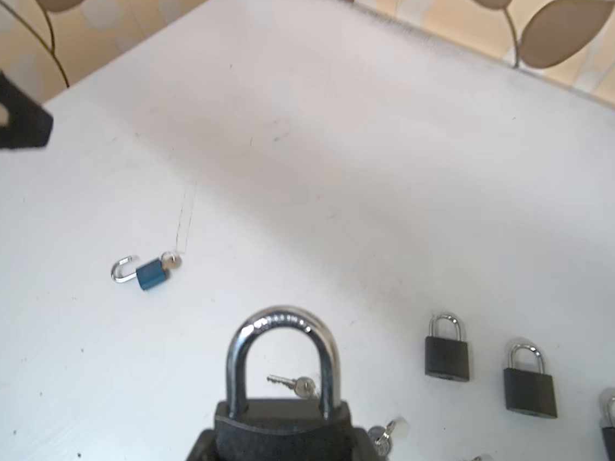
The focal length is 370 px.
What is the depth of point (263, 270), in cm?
35.8
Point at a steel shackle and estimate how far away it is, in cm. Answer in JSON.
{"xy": [277, 317], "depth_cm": 8.7}
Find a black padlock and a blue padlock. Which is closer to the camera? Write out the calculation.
Black padlock: at (528, 387), depth ≈ 27.5 cm
Blue padlock: at (153, 274), depth ≈ 35.7 cm
Compare the depths: 27.5 < 35.7
Closer to the camera: black padlock
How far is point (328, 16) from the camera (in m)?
0.574
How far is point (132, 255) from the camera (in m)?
0.382
